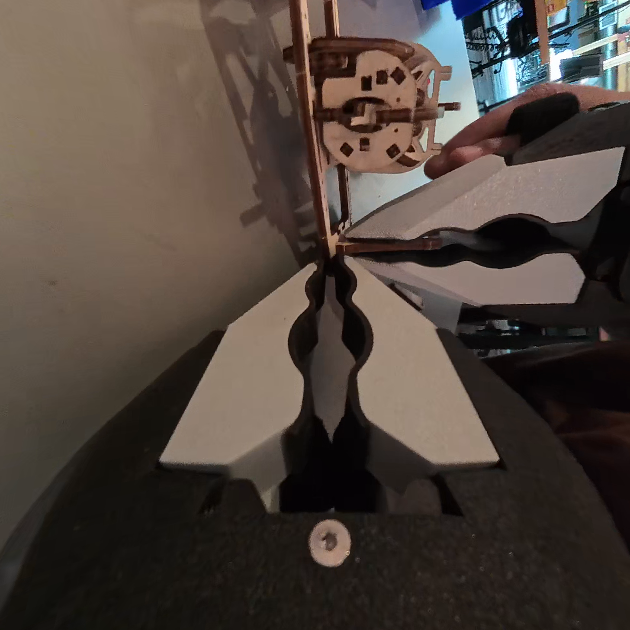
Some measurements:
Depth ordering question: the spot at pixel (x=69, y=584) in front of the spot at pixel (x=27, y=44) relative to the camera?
yes

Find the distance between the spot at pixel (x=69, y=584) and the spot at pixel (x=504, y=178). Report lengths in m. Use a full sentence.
Measured in 3D, the distance from the spot at pixel (x=69, y=584) to the spot at pixel (x=504, y=178) is 0.15 m.

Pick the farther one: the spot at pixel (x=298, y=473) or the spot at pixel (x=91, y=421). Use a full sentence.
As for the spot at pixel (x=298, y=473) and the spot at pixel (x=91, y=421), the farther away is the spot at pixel (x=298, y=473).

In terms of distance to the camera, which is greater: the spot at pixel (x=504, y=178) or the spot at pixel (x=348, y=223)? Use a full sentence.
Of the spot at pixel (x=504, y=178) and the spot at pixel (x=348, y=223), the one sitting further away is the spot at pixel (x=348, y=223).

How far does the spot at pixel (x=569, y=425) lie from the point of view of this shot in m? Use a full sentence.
The camera sees the spot at pixel (x=569, y=425) at a depth of 0.26 m.

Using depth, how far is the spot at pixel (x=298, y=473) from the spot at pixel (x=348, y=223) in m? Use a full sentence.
The direct distance between the spot at pixel (x=298, y=473) and the spot at pixel (x=348, y=223) works out to 0.11 m.

